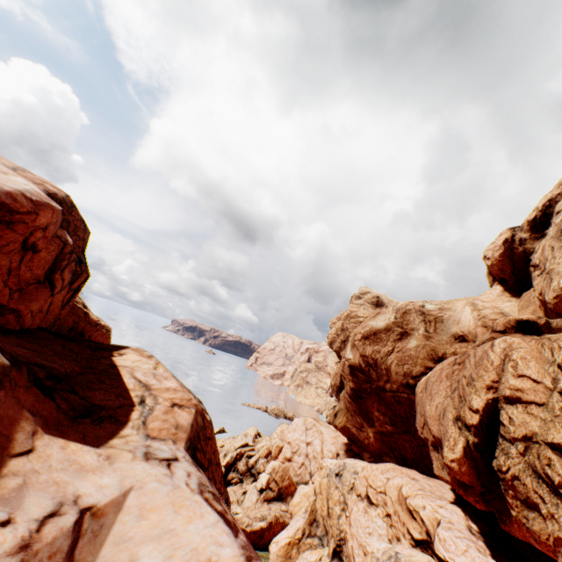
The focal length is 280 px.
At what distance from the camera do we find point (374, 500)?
21.1 metres

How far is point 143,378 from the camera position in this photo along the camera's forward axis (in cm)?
1305

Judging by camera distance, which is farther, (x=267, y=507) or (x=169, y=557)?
(x=267, y=507)

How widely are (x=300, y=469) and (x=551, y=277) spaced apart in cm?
3327

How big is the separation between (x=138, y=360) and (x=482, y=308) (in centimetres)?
2270

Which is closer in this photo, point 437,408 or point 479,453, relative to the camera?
point 479,453

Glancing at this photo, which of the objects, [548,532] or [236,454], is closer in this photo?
[548,532]

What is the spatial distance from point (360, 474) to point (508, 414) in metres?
18.4

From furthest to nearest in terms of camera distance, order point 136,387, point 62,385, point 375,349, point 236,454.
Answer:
1. point 236,454
2. point 375,349
3. point 136,387
4. point 62,385

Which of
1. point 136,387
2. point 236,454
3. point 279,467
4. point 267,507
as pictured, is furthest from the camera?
point 236,454

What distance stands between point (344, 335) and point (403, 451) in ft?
145

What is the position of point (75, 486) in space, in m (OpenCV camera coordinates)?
(-5.08, 5.08, 6.96)

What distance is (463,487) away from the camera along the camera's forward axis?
525 inches

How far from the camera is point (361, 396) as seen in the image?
26797 mm

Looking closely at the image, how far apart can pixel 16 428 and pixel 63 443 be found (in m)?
1.26

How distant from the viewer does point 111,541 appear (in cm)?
665

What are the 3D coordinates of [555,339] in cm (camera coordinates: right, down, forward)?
(1315, 280, 1347)

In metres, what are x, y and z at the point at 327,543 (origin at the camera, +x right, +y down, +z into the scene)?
(4.26, 23.82, 25.45)

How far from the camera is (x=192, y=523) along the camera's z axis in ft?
25.6

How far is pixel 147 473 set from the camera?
8633 mm

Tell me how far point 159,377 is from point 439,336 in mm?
20261

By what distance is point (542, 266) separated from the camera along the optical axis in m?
17.7

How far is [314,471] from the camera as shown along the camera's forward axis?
33.9 m
